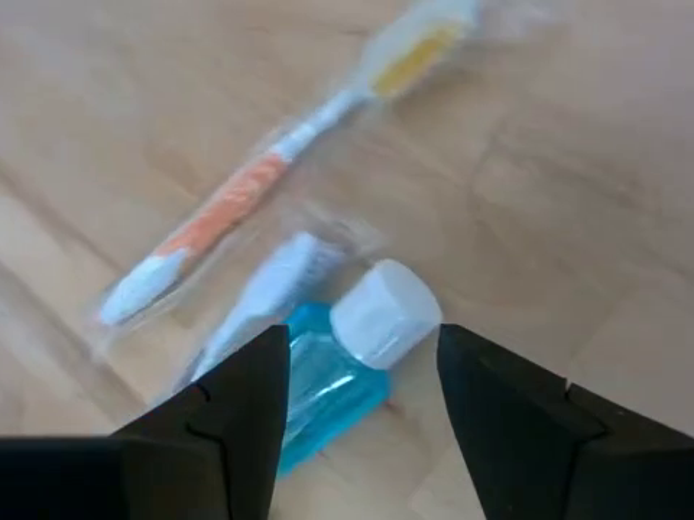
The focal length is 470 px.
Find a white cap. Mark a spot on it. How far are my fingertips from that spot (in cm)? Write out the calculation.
Where the fingertips would meet: at (363, 342), depth ~ 10.9 cm
White cap: at (388, 311), depth ~ 13.0 cm
Ahead = object depth - fingertip depth = 13.0 - 10.9 = 2.1 cm
Right of the fingertips ~ 0.9 cm
Down from the fingertips ~ -0.5 cm
Total distance = sqrt(ahead**2 + right**2 + down**2) = sqrt(2.1**2 + 0.9**2 + (-0.5)**2) = 2.3 cm
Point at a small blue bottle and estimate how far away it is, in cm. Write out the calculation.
Position in the image: (354, 337)
Edges: (298, 306), (374, 408)
Span in pixels = sqrt((374 - 298)**2 + (408 - 306)**2) = 127 px
True span ~ 3.9 cm
Distance = focal length * true span / span in pixels = 470 * 3.9 / 127 = 14.4 cm
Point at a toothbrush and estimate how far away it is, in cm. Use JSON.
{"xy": [407, 49], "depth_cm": 12.6}
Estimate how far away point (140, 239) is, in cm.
19.2
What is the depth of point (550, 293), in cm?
11.9
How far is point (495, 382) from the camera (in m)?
0.08
